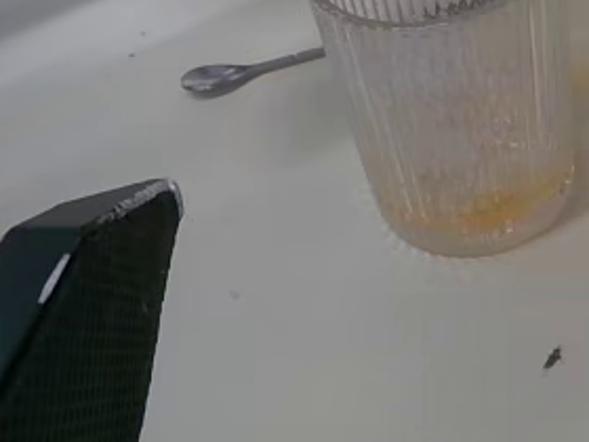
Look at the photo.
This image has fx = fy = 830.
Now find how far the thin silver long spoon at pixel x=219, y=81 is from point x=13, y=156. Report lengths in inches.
That's roughly 3.3 inches.
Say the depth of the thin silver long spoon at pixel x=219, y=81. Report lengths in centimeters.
33.1 centimeters from the camera.
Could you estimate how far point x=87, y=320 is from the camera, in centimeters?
7.7 centimeters.
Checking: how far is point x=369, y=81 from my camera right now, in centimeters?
Roughly 21.1 centimeters.
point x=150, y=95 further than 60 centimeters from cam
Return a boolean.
false
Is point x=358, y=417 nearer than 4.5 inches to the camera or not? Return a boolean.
false
